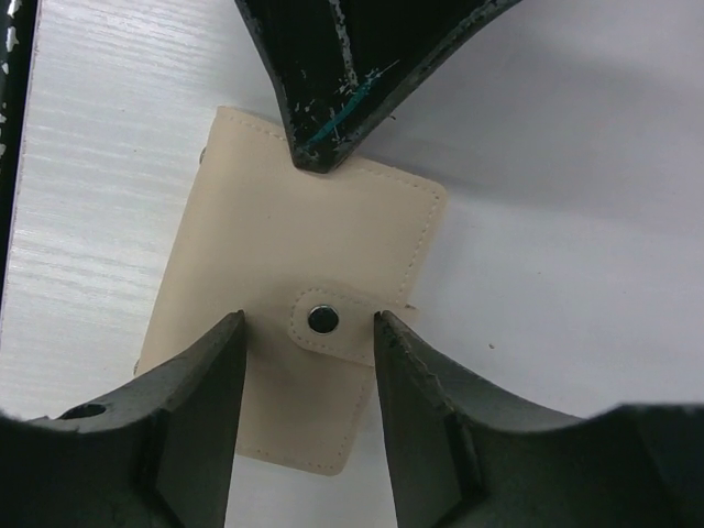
the point at (451, 339) or the point at (160, 481) nearer to camera
Answer in a sentence. -> The point at (160, 481) is in front.
the point at (380, 76) or the point at (488, 257) nearer to camera
Answer in a sentence. -> The point at (380, 76) is in front.
Find the distance between the point at (661, 218) and the camera. (Unit: centimetres) Answer in a sentence. -> The camera is 19.3 centimeters from the point at (661, 218).
Tell me the distance between the point at (557, 322) and the point at (488, 257). (Unit: centimetres) Tell me briefly. -> Roughly 3.9 centimeters in a straight line.
Compute the depth of the point at (541, 267) in camera coordinates. (Unit: centimetres) Tell me briefly. -> Roughly 18.5 centimeters from the viewpoint.
